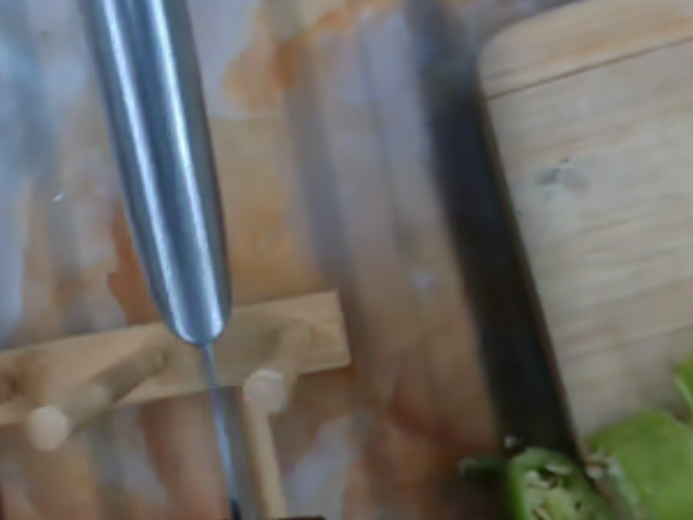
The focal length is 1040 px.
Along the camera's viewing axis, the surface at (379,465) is 31 centimetres out.
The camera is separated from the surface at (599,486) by 28 centimetres.
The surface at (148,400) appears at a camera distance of 31 centimetres.
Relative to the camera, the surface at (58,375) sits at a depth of 30 centimetres.
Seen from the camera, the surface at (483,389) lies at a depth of 31 centimetres.
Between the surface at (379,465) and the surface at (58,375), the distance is 10 centimetres.
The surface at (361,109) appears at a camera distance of 30 centimetres.
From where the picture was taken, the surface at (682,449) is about 27 centimetres away.
